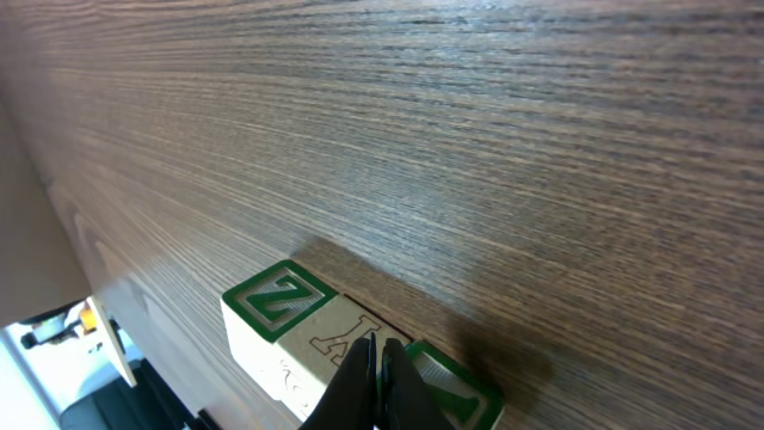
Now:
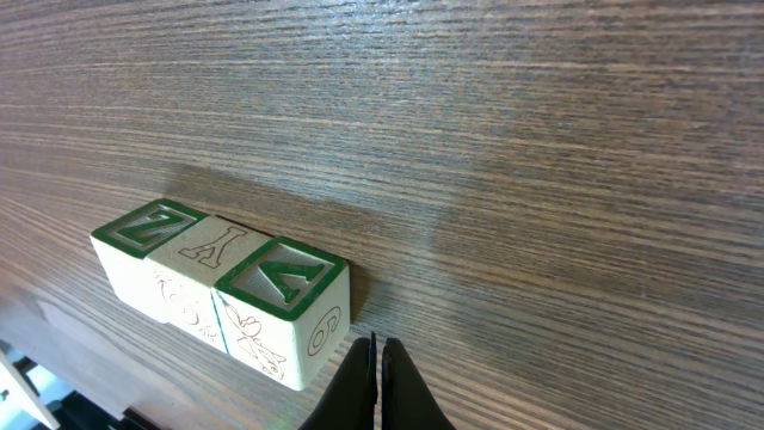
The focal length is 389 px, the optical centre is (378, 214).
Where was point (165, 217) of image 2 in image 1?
[292, 287]
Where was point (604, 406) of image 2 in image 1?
out of view
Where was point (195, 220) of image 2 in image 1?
[323, 297]
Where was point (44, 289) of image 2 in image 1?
[151, 289]
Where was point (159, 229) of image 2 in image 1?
[287, 303]
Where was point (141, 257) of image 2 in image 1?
[271, 341]
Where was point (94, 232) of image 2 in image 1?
[224, 294]
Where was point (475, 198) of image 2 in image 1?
[712, 395]
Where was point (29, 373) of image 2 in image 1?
[119, 331]
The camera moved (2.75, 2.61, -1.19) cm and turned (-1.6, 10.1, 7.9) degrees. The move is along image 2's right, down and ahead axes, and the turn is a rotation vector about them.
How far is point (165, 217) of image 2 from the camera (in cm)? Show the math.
Match in image 1: (292, 287)
Lens distortion: small
Corrected for the turn = (292, 287) rotated by (1.6, -10.1, -7.9) degrees = (228, 296)
Parallax in y = 296 - 217 = 79 px
Pixels from centre = 296 - 214 = 82 px
Depth = (focal length * move down - pixels from centre * move ahead) / parallax = (389 * 2.61 - 82 * (-1.19)) / 79 = (1015.29 - (-97.58)) / 79 = 1112.87 / 79 = 14.1 cm
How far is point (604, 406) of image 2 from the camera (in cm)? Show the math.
Match in image 1: out of view, so can't triangulate
Estimated depth: about 10.1 cm
